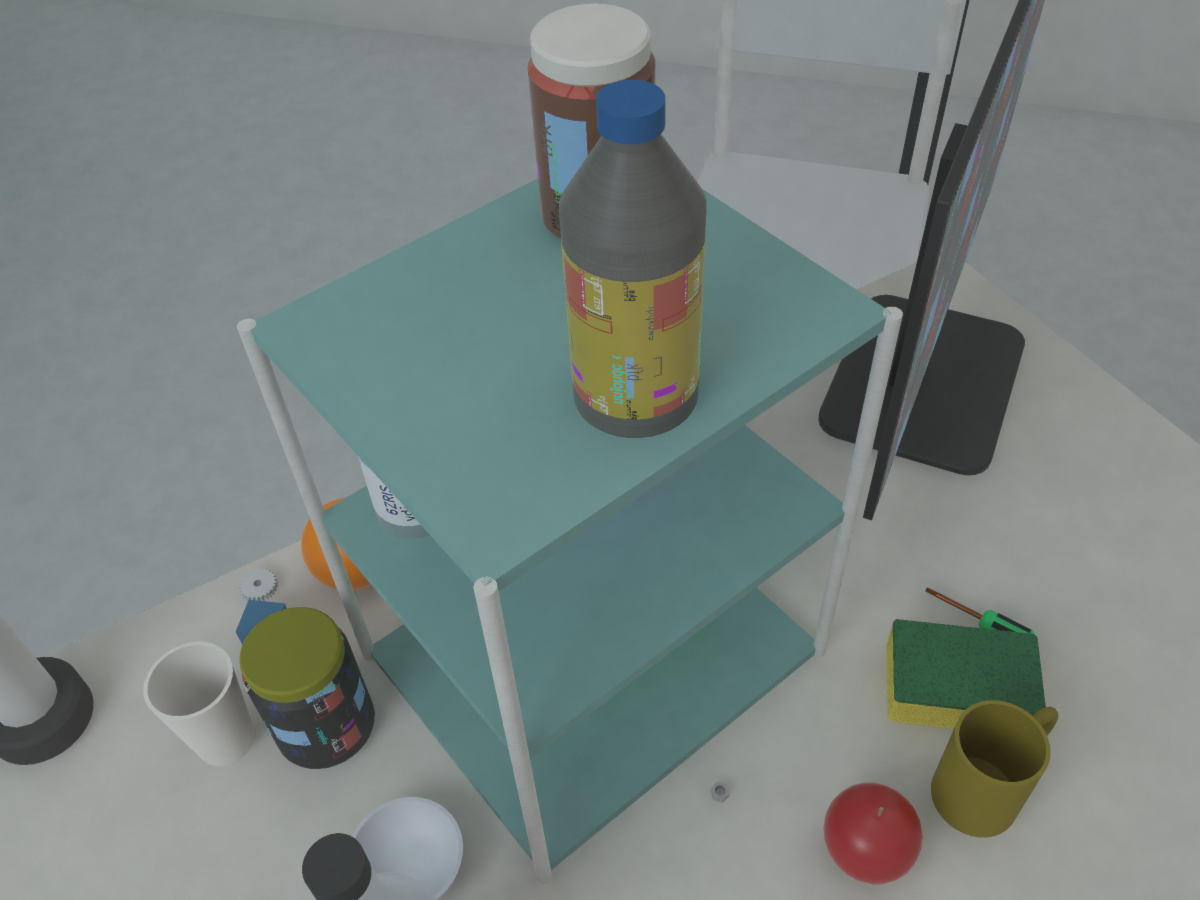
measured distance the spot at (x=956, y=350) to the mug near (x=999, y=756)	0.460 metres.
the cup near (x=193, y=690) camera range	0.880 metres.
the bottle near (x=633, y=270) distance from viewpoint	0.506 metres.
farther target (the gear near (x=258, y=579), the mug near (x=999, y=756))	The gear.
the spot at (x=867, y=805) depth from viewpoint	0.784 metres.
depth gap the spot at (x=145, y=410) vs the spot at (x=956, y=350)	1.288 metres.
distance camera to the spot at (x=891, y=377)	1.116 metres.
